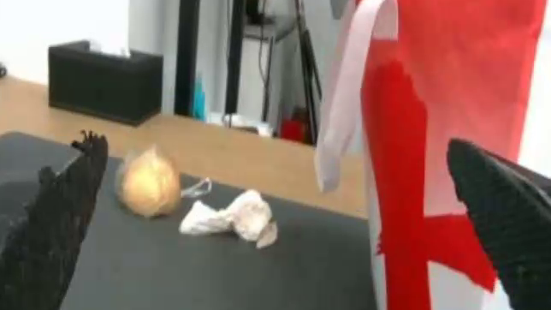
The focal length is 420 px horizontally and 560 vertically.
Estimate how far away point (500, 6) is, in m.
0.226
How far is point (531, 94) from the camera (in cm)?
22.0
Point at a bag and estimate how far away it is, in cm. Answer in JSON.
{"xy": [499, 32], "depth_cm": 22.7}
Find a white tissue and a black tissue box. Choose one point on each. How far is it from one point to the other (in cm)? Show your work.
White tissue: at (247, 217), depth ~ 52.5 cm
Black tissue box: at (99, 84), depth ~ 82.9 cm
Difference in the image plane ~ 33.6 cm
Depth difference = 82.9 - 52.5 = 30.4 cm
Distance = sqrt(difference in the image plane**2 + depth difference**2) = sqrt(33.6**2 + 30.4**2) = 45.3 cm
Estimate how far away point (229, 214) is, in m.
0.524
